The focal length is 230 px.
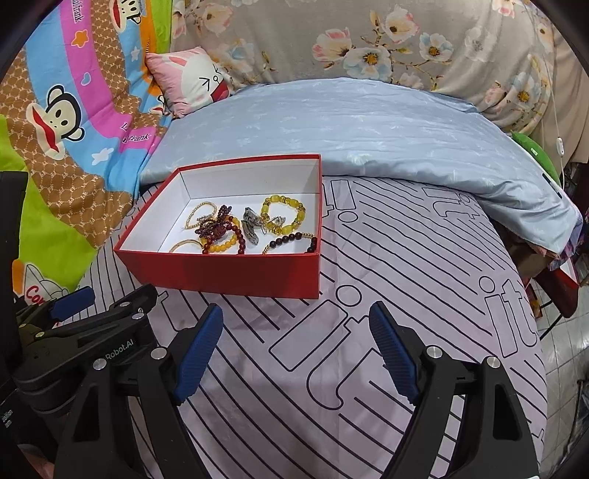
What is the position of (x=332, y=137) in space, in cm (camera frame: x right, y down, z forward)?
(7.2, -21.6, 40.7)

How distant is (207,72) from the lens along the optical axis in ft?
2.353

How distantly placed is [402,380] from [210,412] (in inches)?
6.58

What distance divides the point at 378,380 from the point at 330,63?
114.0 cm

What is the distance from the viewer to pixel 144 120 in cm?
52.9

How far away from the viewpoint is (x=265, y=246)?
10.48 inches

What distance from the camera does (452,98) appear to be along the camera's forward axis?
71.4cm

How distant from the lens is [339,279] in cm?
23.3

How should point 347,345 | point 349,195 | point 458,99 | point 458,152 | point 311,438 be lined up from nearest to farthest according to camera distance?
point 311,438 → point 347,345 → point 349,195 → point 458,152 → point 458,99

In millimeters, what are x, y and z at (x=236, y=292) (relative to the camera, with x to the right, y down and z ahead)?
(-60, 45, 225)

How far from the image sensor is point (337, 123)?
46.7 cm

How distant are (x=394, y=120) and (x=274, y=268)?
543 mm

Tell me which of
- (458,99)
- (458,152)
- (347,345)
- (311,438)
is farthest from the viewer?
(458,99)

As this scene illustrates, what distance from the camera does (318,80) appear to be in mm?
839

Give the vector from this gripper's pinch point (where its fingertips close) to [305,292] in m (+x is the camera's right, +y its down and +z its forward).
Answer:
(0.008, 0.006, 0.084)

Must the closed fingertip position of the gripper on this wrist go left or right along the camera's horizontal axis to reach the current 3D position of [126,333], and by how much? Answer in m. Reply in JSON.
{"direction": "left", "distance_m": 0.082}

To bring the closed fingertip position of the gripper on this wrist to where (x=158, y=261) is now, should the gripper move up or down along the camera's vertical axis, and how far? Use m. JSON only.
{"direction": "up", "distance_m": 0.023}

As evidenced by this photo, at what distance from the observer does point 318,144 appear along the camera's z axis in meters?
0.388

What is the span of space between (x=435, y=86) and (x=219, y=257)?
1.203 meters

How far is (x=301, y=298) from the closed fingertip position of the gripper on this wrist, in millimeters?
93

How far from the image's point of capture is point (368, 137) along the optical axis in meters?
0.407

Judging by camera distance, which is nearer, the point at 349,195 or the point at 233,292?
the point at 233,292

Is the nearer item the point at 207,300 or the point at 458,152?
the point at 207,300

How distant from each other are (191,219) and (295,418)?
29.9 centimetres

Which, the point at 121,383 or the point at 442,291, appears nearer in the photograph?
the point at 121,383

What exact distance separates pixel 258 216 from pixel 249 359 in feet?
0.597

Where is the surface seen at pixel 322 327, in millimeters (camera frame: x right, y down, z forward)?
(25, 72, 199)
